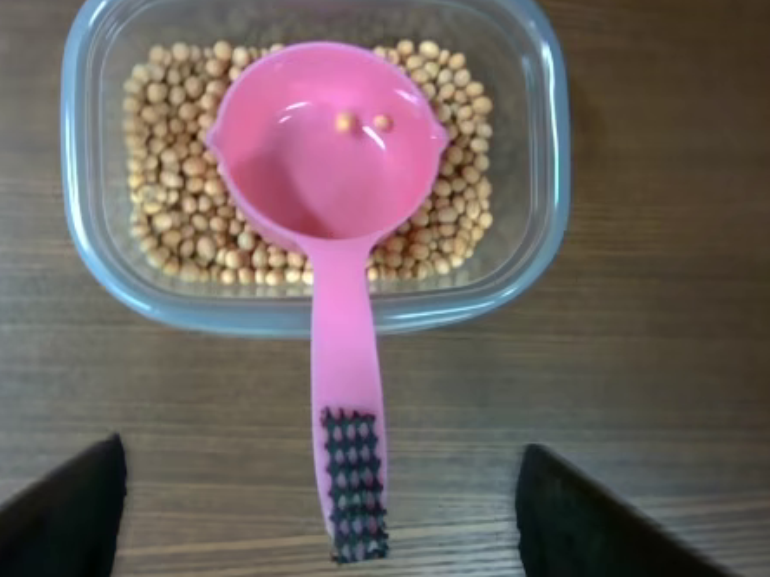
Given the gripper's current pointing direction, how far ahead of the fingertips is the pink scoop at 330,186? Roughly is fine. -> ~12 centimeters
